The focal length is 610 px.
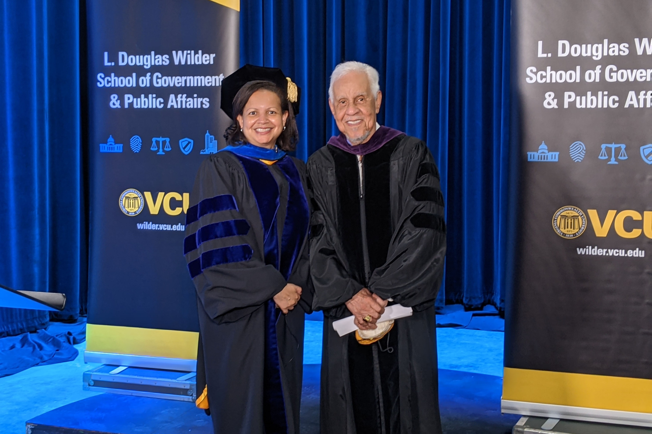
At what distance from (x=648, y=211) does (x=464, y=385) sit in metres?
1.58

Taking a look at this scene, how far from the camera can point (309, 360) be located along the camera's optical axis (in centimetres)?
472

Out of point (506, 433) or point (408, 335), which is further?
point (506, 433)

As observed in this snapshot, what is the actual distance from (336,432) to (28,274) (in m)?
4.06

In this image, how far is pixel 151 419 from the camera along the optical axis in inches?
126

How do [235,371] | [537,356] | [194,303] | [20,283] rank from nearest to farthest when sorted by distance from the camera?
[235,371] → [537,356] → [194,303] → [20,283]

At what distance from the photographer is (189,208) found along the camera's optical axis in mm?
2508

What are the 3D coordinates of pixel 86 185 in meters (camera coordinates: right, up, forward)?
(-2.33, 0.31, 5.98)

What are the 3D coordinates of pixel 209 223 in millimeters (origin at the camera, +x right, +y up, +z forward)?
(-456, -27, 2404)

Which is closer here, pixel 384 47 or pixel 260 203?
pixel 260 203

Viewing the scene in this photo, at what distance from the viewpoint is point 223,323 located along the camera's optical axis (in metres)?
2.44

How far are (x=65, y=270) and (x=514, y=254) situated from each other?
448 cm

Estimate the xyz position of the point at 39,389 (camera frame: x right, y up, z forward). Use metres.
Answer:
(-1.92, -1.15, 4.11)

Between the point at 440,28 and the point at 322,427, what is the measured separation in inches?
160

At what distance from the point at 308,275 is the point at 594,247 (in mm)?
1335

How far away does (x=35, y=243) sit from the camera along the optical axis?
5.51 metres

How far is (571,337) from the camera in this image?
288 centimetres

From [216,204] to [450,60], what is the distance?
3.86 meters

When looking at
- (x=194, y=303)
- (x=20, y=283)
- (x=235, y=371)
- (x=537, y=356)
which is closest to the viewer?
(x=235, y=371)

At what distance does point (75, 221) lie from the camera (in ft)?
19.1

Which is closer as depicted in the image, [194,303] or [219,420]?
[219,420]

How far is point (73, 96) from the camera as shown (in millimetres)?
5730

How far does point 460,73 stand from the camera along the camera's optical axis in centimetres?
564
